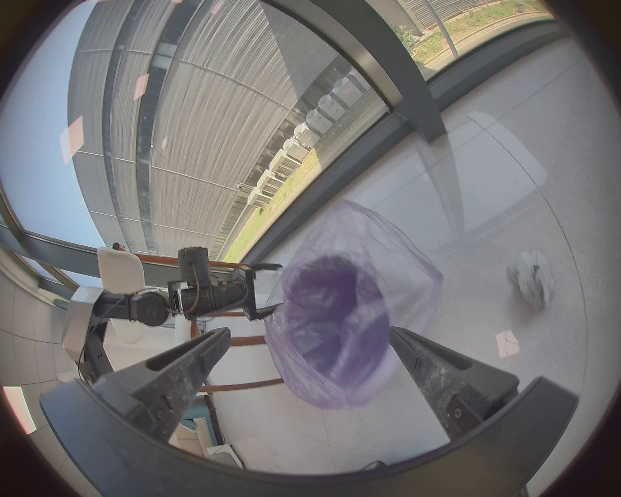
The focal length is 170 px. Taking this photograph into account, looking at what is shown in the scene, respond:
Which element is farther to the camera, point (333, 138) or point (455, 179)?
point (333, 138)

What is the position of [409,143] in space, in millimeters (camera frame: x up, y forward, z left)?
(302, 384, -286)

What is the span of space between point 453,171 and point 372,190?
0.766ft

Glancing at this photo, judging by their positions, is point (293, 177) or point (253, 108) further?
point (293, 177)

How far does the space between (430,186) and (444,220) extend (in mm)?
93

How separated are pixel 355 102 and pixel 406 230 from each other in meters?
0.385

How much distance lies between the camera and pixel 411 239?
36.8cm

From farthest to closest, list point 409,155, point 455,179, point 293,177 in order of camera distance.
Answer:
point 293,177
point 409,155
point 455,179

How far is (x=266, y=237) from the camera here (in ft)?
2.882

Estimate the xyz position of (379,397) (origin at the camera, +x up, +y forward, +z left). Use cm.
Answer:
(-39.7, 33.7, -18.9)

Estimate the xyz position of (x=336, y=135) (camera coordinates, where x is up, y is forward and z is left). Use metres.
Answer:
(0.360, 0.466, -0.086)

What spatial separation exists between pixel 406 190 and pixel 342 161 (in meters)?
0.239

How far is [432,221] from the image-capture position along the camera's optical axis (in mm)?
332

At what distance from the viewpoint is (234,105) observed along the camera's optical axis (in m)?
0.350

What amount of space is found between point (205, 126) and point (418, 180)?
62.2 centimetres

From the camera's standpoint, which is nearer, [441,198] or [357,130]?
[441,198]

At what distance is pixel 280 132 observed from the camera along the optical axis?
0.472 m

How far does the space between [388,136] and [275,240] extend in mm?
641

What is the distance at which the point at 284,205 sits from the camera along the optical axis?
733 millimetres

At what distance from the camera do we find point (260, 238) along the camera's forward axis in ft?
3.024

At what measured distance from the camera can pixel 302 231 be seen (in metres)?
0.716

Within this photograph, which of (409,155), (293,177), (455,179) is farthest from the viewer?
(293,177)

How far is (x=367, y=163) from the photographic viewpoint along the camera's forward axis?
474 millimetres
